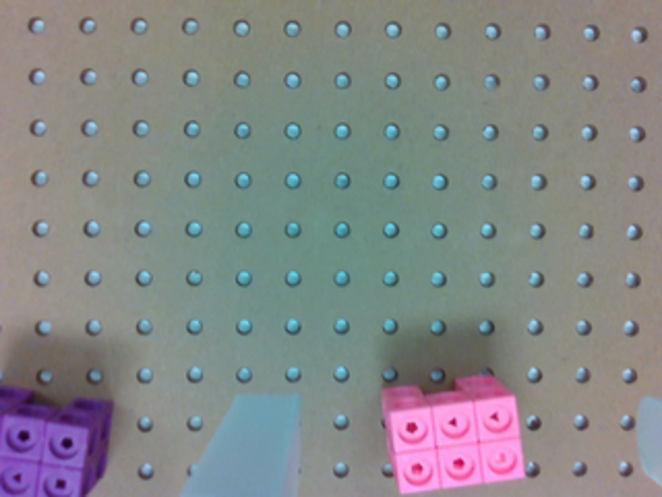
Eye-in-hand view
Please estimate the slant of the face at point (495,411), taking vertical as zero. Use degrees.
82 deg
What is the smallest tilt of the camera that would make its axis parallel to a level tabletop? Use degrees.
86 deg
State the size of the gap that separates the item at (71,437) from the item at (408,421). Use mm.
133 mm
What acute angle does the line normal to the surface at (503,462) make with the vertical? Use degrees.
3 deg
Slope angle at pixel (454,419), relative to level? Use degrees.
7 deg
